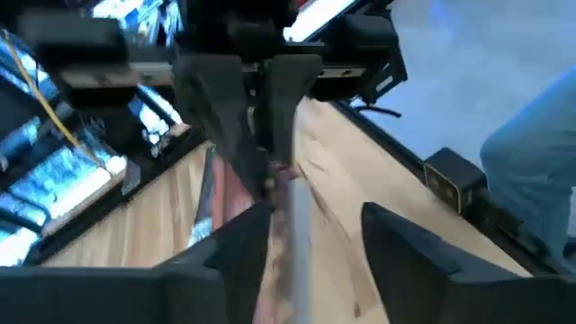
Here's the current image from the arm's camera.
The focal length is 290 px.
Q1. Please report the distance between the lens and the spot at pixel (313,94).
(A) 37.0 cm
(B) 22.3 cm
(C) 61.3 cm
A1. B

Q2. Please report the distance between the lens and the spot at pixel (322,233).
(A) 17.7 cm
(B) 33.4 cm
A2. B

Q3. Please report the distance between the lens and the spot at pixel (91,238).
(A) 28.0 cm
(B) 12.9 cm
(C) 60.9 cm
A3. C

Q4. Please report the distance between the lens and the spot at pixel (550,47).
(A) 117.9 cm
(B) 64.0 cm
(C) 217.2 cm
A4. A

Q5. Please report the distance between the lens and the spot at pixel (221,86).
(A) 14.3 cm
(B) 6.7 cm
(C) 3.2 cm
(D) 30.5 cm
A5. A

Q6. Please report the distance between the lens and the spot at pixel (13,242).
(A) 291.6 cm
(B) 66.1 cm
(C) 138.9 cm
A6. A

